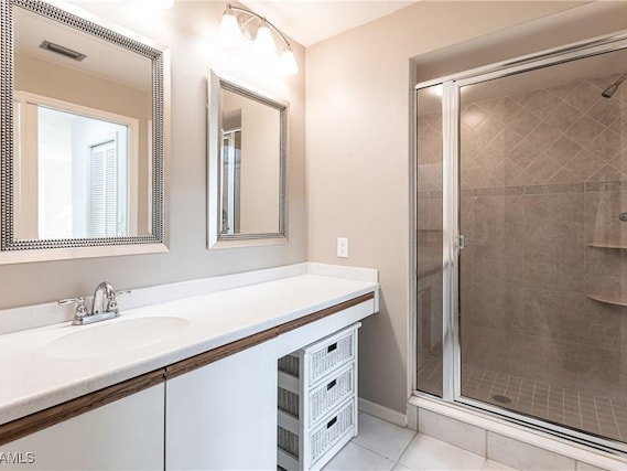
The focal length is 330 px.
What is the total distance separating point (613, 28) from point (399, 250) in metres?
1.45

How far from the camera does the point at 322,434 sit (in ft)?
5.10

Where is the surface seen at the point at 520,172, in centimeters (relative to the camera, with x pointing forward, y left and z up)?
(205, -130, 39)

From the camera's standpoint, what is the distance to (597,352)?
183 cm

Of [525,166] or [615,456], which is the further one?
[525,166]

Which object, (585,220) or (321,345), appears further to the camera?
(585,220)

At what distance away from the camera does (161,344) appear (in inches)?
37.7

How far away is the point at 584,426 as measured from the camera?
159 cm

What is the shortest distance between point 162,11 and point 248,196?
3.08 feet

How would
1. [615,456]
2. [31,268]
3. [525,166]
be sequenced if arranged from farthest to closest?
[525,166] > [615,456] > [31,268]

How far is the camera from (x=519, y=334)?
7.33 feet

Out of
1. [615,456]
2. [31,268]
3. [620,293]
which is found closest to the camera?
[31,268]

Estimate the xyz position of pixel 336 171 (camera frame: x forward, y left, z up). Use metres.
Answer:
(2.11, -0.15, 0.41)

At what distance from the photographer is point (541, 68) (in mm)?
1659

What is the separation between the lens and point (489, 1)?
5.24ft

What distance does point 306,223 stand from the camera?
2.27m

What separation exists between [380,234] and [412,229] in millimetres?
184

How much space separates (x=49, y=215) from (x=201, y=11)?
3.91 ft

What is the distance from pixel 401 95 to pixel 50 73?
64.0 inches

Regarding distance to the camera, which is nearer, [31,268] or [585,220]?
[31,268]

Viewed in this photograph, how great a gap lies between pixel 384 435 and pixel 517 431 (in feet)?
2.15

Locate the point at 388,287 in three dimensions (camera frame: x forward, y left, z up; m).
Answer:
(1.94, -0.44, -0.31)

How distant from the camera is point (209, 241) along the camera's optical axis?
1.64 metres
